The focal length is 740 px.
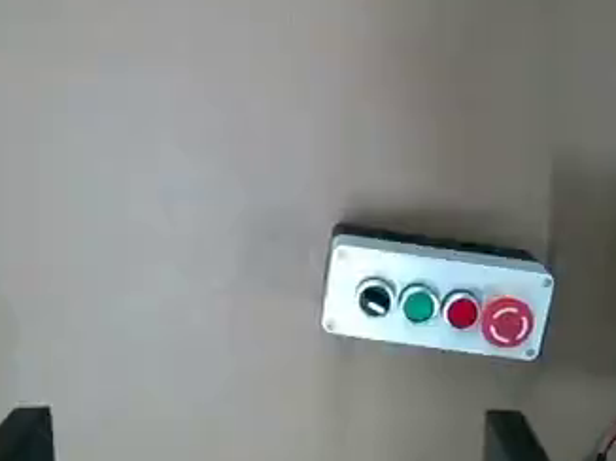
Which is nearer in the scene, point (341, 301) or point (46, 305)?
point (341, 301)

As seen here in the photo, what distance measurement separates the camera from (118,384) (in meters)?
0.66

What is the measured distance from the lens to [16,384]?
25.89 inches

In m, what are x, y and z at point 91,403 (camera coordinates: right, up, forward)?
(-0.192, -0.153, 0.662)

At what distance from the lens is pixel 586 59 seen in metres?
0.58

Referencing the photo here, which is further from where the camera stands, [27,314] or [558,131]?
[27,314]

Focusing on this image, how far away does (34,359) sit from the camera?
0.65 m

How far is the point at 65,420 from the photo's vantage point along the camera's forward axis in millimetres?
666

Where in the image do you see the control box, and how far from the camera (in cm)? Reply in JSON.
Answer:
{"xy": [441, 295], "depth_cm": 55.9}

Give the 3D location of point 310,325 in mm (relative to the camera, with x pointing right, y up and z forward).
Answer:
(2, -82, 641)

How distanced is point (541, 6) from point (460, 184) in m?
0.16

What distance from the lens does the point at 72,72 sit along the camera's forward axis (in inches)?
23.10

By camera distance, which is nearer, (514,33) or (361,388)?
(514,33)

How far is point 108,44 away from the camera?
0.58 metres

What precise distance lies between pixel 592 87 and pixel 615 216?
111mm

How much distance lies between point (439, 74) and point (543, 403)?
306 mm

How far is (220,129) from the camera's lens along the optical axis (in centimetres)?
59.8

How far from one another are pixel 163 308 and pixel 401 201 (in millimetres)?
224
